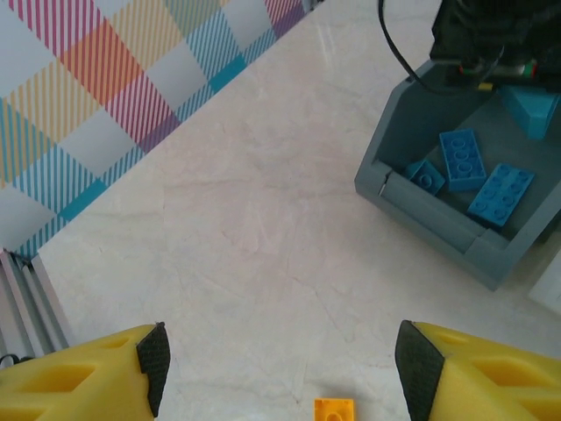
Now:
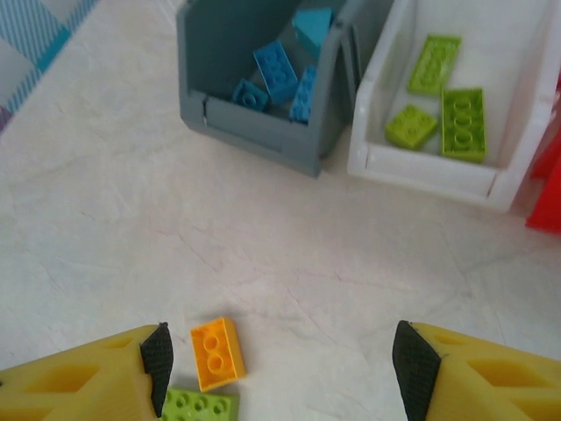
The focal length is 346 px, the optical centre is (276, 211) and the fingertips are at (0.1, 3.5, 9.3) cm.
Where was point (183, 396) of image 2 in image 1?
out of view
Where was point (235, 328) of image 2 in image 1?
[357, 412]
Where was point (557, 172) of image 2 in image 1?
out of view
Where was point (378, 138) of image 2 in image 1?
out of view
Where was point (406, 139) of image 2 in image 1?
out of view
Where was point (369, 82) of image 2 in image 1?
out of view
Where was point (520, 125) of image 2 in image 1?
out of view
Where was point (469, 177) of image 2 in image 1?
out of view
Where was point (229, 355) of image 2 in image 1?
out of view
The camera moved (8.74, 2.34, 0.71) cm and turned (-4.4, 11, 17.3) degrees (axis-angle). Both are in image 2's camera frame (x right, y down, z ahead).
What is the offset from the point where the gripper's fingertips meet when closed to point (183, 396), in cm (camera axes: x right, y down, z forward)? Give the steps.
Same point in image 1: out of view, so can't triangulate
Depth by eye ≈ 26.4 cm
Right of the camera = (x - centre x) * depth / focal length = (183 - 276) * 26.4 / 346 = -7.1 cm
Down from the camera = (y - centre y) * depth / focal length = (396 - 211) * 26.4 / 346 = 14.1 cm
From the fingertips = (right, down, depth) - fingertips = (-7.1, 14.1, 26.4) - (0.1, 3.5, 9.3) = (-7.2, 10.6, 17.1) cm
Between the fingers? no
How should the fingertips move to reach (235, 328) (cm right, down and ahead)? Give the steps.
Same point in image 1: (357, 412)
Lens distortion: small
Without the rotation = (357, 412) rotated by (4.4, -11, -17.3) degrees = (336, 351)
Parallax in x = 336 - 235 = 101 px
Pixels from centre = 336 - 276 = 60 px
Depth = (focal length * move right - pixels from centre * move ahead) / parallax = (346 * 8.74 - 60 * 0.71) / 101 = (3024.04 - 42.6) / 101 = 2981.44 / 101 = 29.5 cm
Right of the camera = (x - centre x) * depth / focal length = (235 - 276) * 29.5 / 346 = -3.5 cm
Down from the camera = (y - centre y) * depth / focal length = (328 - 211) * 29.5 / 346 = 10.0 cm
From the fingertips = (right, down, depth) - fingertips = (-3.5, 10.0, 29.5) - (0.1, 3.5, 9.3) = (-3.6, 6.5, 20.2) cm
Between the fingers? no
